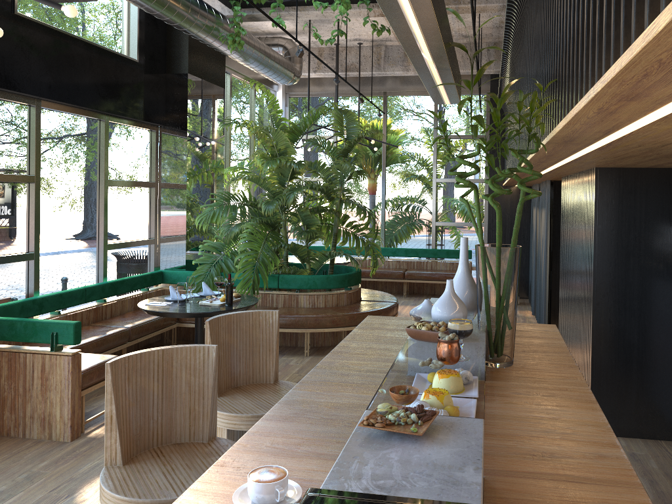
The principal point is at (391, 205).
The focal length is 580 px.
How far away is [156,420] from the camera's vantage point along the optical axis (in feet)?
7.99

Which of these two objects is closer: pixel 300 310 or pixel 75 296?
pixel 75 296

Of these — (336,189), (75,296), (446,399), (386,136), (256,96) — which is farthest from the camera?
(386,136)

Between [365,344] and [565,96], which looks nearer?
[565,96]

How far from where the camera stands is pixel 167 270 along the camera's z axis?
725cm

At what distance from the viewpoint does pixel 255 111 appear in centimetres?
1023

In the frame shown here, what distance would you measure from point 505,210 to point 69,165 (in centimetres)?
708

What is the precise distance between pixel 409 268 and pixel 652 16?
9924 mm

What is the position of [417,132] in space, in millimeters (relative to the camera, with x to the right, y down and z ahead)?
(478, -1381, 10997)

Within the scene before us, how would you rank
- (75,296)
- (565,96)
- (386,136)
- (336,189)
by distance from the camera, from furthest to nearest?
1. (386,136)
2. (336,189)
3. (75,296)
4. (565,96)

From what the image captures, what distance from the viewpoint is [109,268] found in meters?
6.44

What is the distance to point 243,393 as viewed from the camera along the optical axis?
3113mm

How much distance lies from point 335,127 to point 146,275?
2.87 meters

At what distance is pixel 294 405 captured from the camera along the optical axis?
2004 millimetres

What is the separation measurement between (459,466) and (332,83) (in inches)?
410

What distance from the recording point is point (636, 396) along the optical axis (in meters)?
4.36

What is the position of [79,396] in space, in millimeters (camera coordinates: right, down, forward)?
(-2258, 1382, 4223)

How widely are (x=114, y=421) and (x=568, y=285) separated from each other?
445 centimetres

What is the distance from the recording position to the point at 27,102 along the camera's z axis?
519cm

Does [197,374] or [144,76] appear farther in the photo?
[144,76]

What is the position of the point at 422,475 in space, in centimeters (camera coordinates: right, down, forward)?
(6, 55, 120)

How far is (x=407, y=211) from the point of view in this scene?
435 inches

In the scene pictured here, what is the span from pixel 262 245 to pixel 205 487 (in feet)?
18.5
